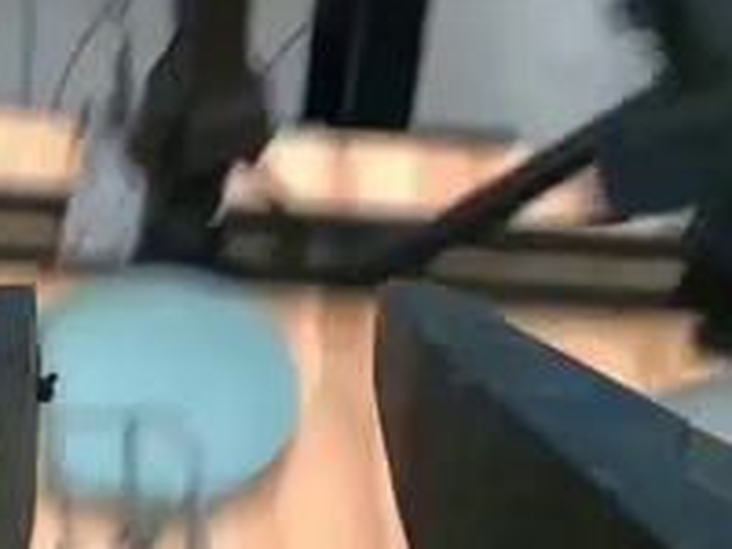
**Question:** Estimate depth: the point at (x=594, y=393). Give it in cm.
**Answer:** Roughly 8.8 centimeters.

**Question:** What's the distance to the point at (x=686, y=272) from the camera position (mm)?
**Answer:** The camera is 922 millimeters from the point at (x=686, y=272).

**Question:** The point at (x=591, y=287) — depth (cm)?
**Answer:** 90.5 centimeters or so.

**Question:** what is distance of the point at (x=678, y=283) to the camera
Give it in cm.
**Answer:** Around 91.7 centimeters.

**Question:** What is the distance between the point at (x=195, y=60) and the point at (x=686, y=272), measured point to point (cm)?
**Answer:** About 40.3 centimeters apart.

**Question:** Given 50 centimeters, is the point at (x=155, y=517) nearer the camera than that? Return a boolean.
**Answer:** false

